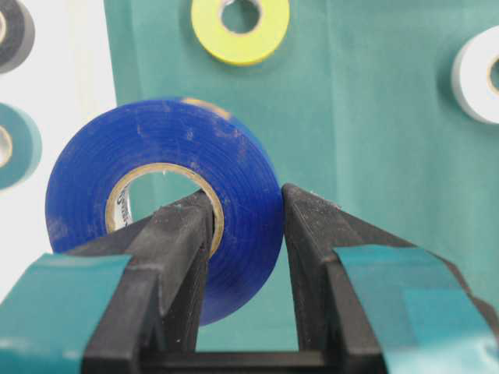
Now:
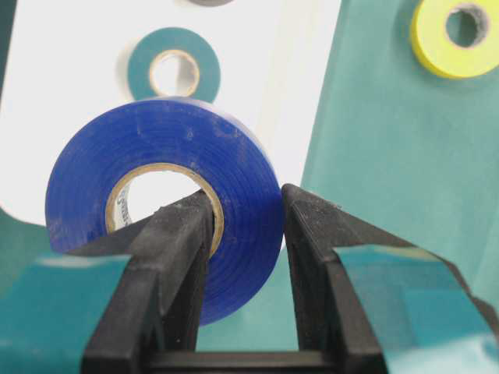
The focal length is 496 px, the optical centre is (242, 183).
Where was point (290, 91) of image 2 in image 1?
hidden
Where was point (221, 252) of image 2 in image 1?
moved
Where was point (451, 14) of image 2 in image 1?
[225, 8]
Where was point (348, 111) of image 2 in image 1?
hidden
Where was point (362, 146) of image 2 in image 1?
hidden
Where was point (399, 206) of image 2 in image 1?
hidden
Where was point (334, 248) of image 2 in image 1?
on the gripper
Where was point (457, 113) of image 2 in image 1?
[267, 94]
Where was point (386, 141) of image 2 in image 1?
hidden
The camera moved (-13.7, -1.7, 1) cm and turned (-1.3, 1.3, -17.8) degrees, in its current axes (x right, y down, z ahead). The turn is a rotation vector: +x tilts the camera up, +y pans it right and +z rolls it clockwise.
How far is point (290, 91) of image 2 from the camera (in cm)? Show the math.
Match in image 1: hidden, so can't triangulate
Estimated depth ≈ 38.8 cm
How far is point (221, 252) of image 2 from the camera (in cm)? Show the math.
Match in image 1: it moved, so can't triangulate
Estimated depth ≈ 15.7 cm
